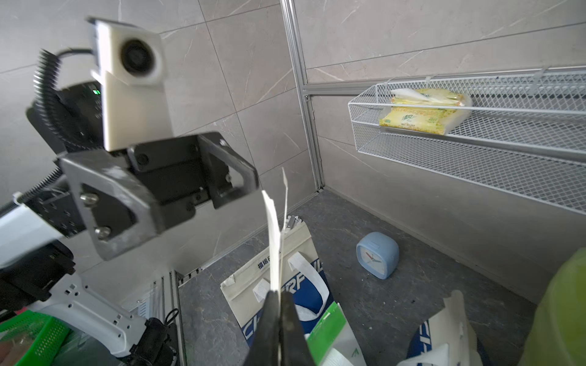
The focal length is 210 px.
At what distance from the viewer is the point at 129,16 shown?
53.1 centimetres

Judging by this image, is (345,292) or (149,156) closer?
(149,156)

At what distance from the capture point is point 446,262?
54.1 cm

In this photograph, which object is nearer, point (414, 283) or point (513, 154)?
point (513, 154)

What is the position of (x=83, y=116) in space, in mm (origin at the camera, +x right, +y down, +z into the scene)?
(-182, -57, 187)

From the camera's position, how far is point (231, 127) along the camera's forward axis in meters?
0.738

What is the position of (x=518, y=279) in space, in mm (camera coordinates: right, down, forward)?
(532, 202, 462)

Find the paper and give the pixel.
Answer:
(274, 241)

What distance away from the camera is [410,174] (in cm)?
58.8

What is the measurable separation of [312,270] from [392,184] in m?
0.413

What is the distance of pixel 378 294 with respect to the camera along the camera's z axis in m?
0.525

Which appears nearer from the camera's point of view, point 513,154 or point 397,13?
point 513,154

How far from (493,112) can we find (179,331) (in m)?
0.860

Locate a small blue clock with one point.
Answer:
[377,255]

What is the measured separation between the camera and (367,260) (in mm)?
570

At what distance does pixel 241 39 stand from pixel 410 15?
0.485m

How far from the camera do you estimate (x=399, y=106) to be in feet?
1.350

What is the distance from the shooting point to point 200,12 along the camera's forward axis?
1.972 ft

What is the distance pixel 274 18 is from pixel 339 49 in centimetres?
26.9
